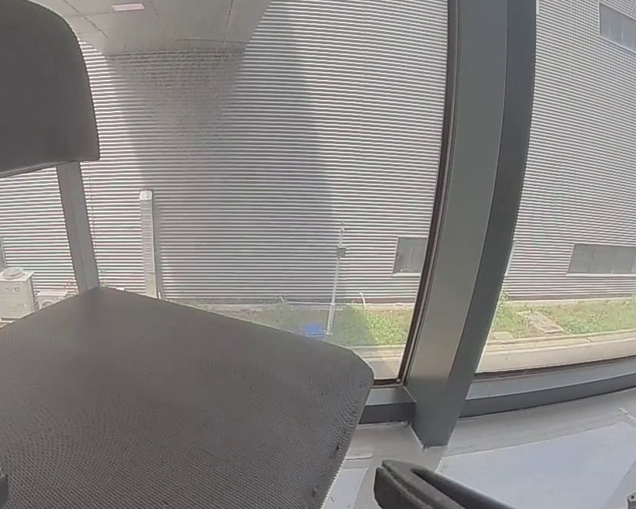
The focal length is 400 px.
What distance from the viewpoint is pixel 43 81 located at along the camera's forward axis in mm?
355

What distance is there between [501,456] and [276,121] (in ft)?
2.814

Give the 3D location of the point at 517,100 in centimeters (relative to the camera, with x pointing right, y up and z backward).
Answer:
(34.7, 25.3, -66.2)

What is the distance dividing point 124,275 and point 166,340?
0.459 m

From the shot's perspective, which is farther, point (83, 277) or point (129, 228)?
point (129, 228)

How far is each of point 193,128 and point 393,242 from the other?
458mm

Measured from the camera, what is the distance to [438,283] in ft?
2.807

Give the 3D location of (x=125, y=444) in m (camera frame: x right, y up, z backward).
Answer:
(-0.119, -0.126, -0.224)

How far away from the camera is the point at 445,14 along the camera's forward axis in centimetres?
73.9

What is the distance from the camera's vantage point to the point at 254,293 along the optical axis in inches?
32.24

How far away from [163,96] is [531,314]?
98.8 centimetres

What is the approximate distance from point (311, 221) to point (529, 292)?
1.942 ft

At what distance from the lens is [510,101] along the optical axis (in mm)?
659

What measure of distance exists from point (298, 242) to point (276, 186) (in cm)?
12.2

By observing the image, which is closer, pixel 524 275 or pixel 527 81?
pixel 527 81

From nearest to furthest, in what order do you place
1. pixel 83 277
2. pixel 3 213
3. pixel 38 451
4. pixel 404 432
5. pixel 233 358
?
pixel 38 451, pixel 233 358, pixel 83 277, pixel 3 213, pixel 404 432

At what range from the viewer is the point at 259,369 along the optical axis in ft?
1.080

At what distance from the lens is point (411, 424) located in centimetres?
92.3

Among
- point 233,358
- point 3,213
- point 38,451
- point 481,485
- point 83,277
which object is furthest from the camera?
point 481,485

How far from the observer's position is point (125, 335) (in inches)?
13.77

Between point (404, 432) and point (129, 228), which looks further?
point (404, 432)

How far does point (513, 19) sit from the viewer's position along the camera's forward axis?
62.0 cm

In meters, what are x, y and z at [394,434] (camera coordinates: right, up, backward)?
(0.191, -0.401, -0.895)
